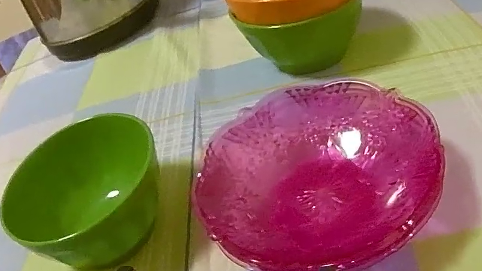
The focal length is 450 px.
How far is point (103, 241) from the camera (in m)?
0.318
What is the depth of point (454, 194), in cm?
30.6
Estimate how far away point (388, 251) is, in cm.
25.1
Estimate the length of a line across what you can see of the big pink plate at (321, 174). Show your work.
True span ≈ 17.7 cm
Edges: (193, 195), (444, 164)
Apparent span = sqrt((444 - 193)^2 + (195 - 164)^2) = 253 px
